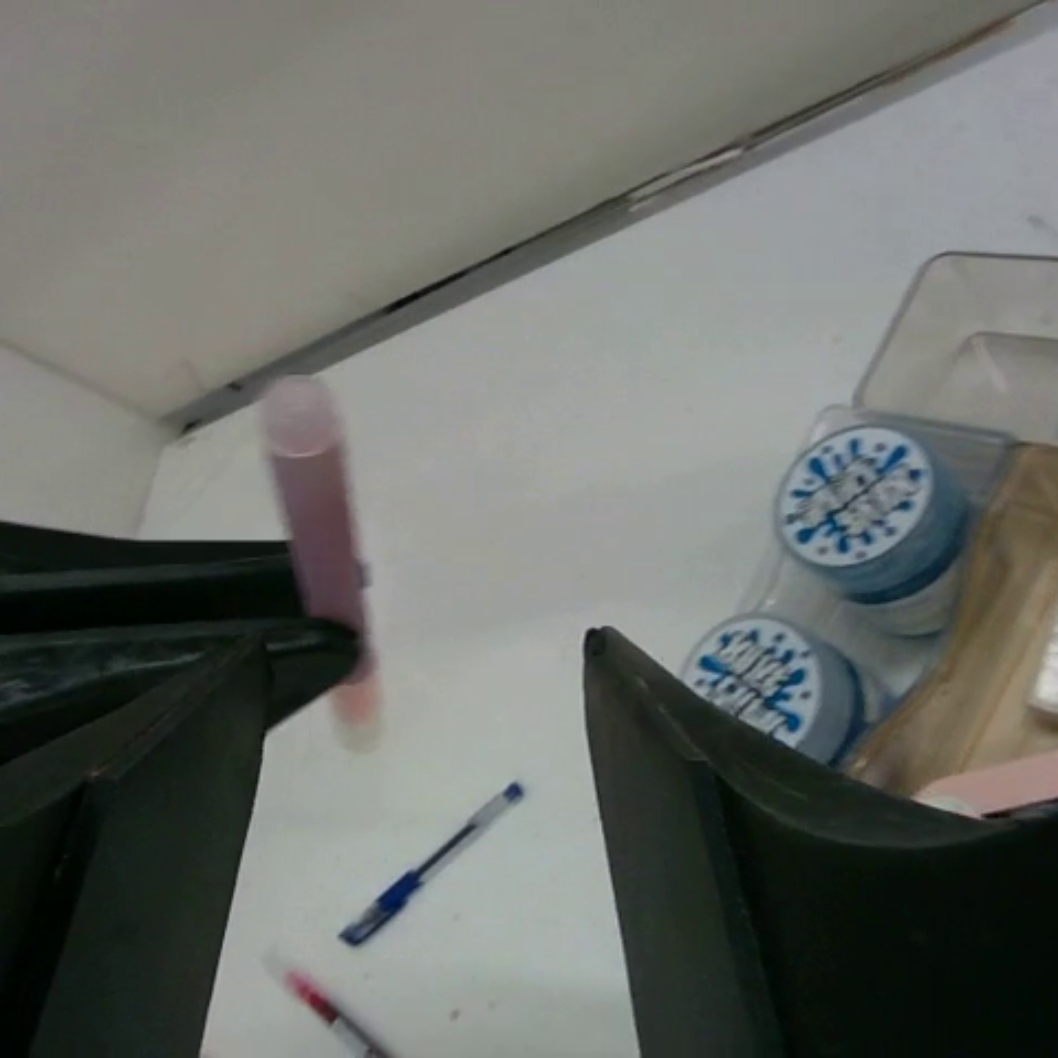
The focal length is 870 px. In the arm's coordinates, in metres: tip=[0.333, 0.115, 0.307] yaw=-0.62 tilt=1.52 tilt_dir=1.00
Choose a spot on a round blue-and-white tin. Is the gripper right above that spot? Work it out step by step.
Round blue-and-white tin: at (871, 512)
Going straight down, the gripper lands at: (950, 913)
Error right in the image ≈ 0.037 m, ignoring height (the point only appears left of the landing spot because of the viewpoint)
Error up in the image ≈ 0.121 m
Image right, in the arm's axes = (cos(yaw), sin(yaw)) = (cos(-0.62), sin(-0.62)) = (0.814, -0.581)
Image up, in the arm's axes = (-sin(yaw), cos(yaw)) = (0.581, 0.814)
Move = error right × image right + error up × image up = 0.037 × (0.814, -0.581) + 0.121 × (0.581, 0.814) = (0.100, 0.077) m
Goal = tip + move = (0.333, 0.115) + (0.100, 0.077) = (0.433, 0.192) m
Distance to move = √(0.100² + 0.077²) = 0.126 m
Lined up (within 0.02 m)? 0.126 ≥ 0.02, so no
